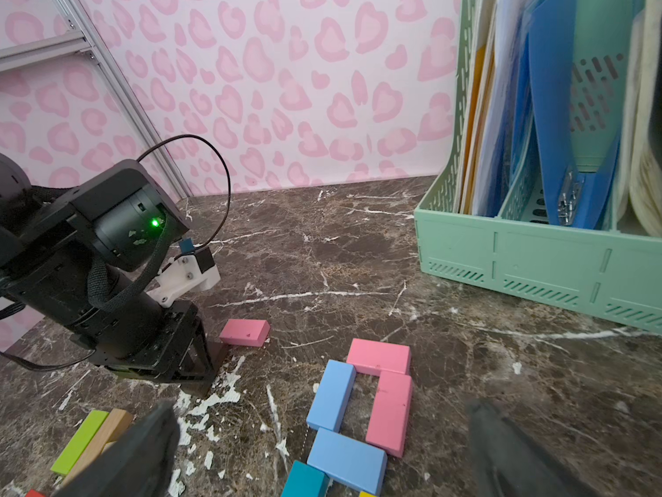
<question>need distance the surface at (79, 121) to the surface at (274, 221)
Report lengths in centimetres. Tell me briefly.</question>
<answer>Around 52.5 centimeters.</answer>
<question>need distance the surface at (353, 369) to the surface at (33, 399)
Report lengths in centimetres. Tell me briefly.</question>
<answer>Around 48.0 centimeters.</answer>
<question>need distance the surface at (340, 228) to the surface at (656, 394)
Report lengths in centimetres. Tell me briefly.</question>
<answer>Around 38.8 centimeters.</answer>
